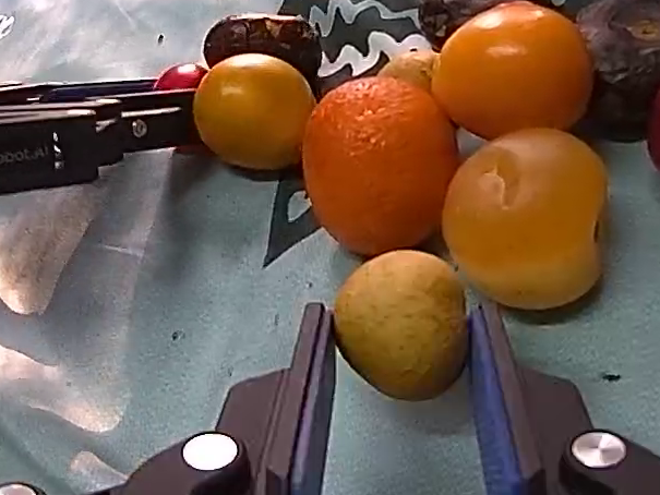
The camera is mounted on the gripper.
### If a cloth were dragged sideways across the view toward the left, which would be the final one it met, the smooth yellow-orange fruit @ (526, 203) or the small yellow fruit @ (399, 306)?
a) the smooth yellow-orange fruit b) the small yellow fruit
b

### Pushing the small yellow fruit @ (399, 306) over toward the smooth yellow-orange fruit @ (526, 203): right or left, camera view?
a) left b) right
b

